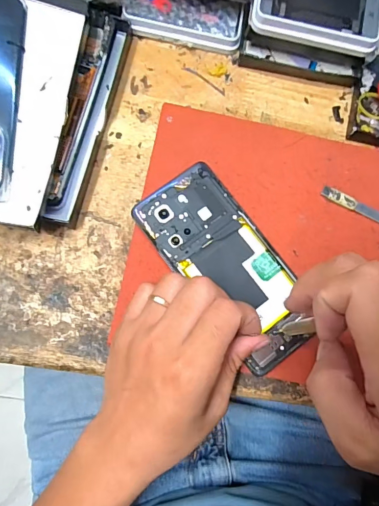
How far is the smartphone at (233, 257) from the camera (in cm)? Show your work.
Edges: (163, 185), (293, 352)
Physical size parallel to the image plane: about 16.3 cm
Apparent size = sqrt((293 - 163)^2 + (352 - 185)^2) = 212 px
Focal length: about 370 px
Depth = focal length * physical size / apparent size = 370 * 16.3 / 212 = 28.4 cm
